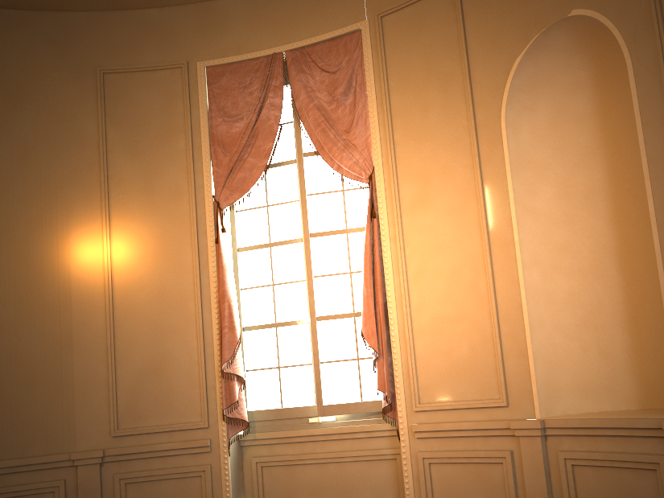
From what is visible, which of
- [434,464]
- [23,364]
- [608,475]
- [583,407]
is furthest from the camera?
[23,364]

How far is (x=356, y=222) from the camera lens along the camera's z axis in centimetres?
528

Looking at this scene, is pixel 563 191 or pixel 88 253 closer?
pixel 563 191

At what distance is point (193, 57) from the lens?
5735mm

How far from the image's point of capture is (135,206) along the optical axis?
5.57m

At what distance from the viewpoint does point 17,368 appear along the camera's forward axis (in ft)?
17.2

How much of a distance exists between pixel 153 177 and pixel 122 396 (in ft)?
5.43

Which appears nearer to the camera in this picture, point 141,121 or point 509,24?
point 509,24

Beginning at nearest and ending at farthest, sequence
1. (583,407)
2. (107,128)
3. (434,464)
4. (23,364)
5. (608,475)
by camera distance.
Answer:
1. (608,475)
2. (583,407)
3. (434,464)
4. (23,364)
5. (107,128)

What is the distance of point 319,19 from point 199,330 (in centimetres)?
248

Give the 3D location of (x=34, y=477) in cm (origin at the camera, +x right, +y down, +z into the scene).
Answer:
(-209, 161, 513)

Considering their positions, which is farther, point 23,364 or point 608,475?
point 23,364

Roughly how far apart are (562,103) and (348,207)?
1.71 metres

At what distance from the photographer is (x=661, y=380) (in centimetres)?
389

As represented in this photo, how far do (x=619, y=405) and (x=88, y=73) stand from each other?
15.0 ft

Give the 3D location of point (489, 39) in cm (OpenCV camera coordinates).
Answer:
(100, -132, 449)

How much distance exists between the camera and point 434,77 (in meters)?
4.81

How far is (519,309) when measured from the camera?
4.20 m

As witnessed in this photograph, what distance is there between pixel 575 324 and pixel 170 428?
116 inches

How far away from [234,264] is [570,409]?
278cm

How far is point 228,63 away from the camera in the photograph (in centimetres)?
567

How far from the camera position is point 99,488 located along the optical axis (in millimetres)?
5131

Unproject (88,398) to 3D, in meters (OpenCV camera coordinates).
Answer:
(-1.76, 1.09, 5.29)
